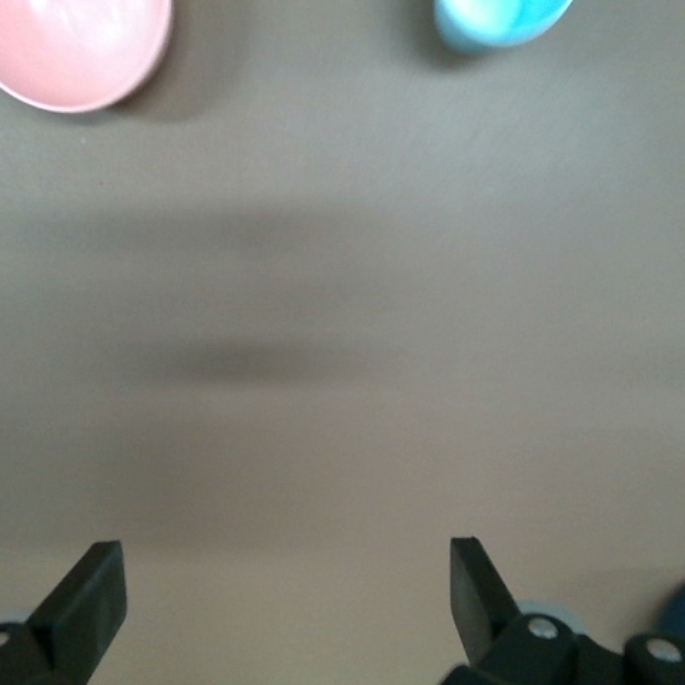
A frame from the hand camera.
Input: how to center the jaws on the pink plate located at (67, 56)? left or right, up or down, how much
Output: Left 163 mm and up 230 mm.
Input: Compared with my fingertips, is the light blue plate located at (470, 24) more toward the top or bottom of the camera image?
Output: Top.
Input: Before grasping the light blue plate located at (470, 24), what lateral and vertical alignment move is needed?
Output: Right 95 mm and up 223 mm.
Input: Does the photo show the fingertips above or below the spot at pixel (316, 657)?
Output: Above.
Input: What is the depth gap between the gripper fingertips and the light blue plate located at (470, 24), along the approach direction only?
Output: 175 mm.
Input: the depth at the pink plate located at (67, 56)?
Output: 372 mm.
